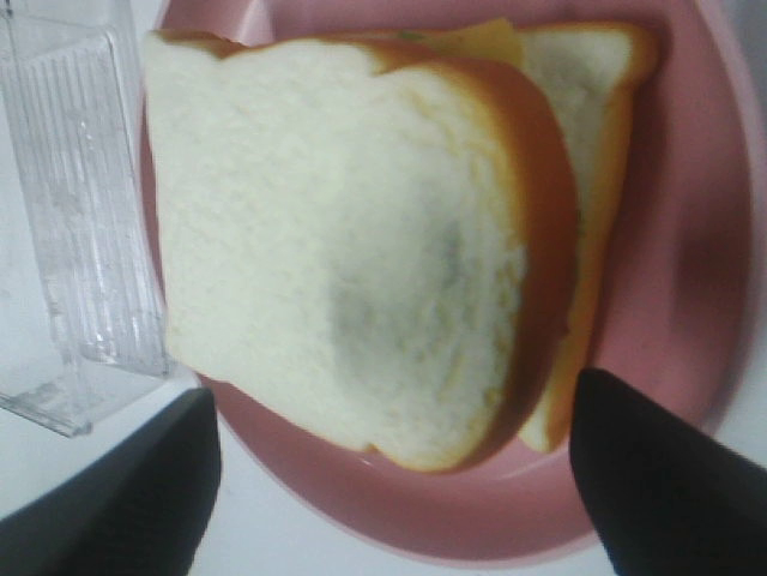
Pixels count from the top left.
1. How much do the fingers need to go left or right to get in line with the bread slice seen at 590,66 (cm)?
right 4.5 centimeters
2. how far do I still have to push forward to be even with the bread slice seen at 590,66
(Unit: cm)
3.5 centimeters
